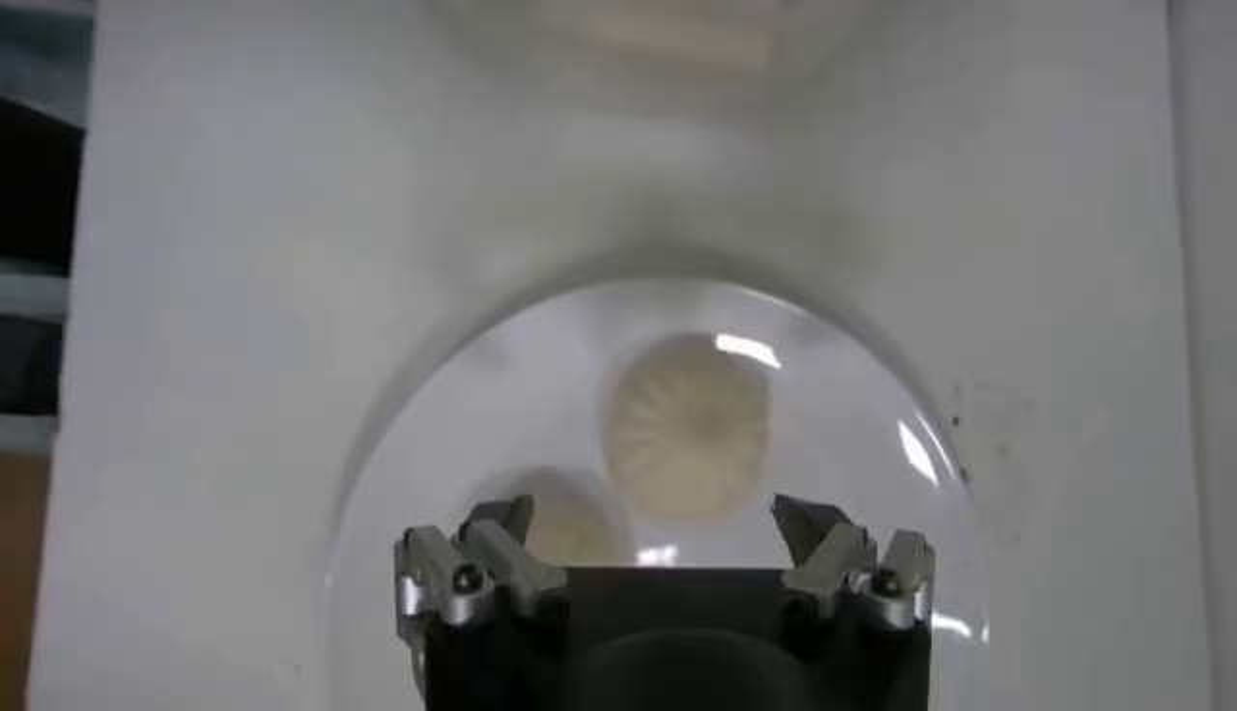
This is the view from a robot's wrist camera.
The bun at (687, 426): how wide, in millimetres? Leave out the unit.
78
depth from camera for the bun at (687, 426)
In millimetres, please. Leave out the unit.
299
